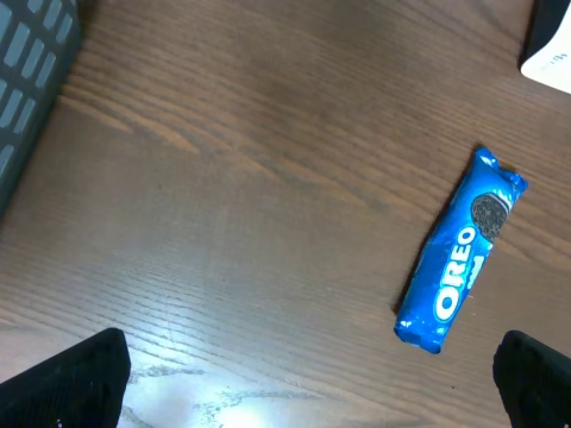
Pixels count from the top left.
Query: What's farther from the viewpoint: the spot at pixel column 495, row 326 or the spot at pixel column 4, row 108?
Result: the spot at pixel column 495, row 326
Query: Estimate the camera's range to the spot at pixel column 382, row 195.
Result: 36.7 cm
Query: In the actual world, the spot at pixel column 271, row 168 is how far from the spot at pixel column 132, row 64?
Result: 15.1 cm
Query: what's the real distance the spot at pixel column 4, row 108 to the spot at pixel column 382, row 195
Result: 29.9 cm
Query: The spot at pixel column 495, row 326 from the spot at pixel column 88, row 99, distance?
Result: 43.8 cm
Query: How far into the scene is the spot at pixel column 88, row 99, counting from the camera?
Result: 34.3 cm
